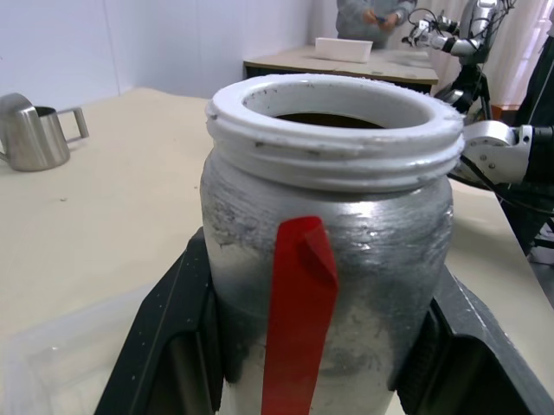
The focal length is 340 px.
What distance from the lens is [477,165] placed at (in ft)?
1.093

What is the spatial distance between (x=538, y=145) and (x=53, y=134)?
0.553 m

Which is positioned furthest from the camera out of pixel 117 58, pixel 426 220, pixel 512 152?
pixel 117 58

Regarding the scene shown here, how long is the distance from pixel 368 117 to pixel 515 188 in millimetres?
353

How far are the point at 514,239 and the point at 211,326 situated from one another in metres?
0.391

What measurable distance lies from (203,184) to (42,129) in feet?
1.571

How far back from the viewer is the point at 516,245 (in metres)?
0.344

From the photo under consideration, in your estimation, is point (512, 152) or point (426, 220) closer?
point (426, 220)

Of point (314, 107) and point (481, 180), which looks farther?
point (481, 180)

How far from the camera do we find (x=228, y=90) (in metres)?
0.063

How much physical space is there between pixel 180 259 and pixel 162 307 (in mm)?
12

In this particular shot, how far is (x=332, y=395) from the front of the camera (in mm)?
63

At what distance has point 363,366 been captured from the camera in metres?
0.060

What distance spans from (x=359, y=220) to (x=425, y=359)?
0.031m

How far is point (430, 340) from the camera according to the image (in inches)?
2.41

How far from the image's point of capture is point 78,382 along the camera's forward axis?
213 mm

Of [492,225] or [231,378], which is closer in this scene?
[231,378]

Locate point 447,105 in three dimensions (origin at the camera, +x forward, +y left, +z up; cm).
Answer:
(6.4, -3.2, 1.9)

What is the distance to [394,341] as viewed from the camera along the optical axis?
0.196 ft

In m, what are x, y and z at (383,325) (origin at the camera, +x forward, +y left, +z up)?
(0.057, -0.018, -0.020)

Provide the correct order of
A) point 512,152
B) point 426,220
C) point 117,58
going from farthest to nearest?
point 117,58, point 512,152, point 426,220

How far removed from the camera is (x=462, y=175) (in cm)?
35.3

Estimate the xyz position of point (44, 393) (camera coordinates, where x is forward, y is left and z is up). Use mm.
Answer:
(206, 142, -113)
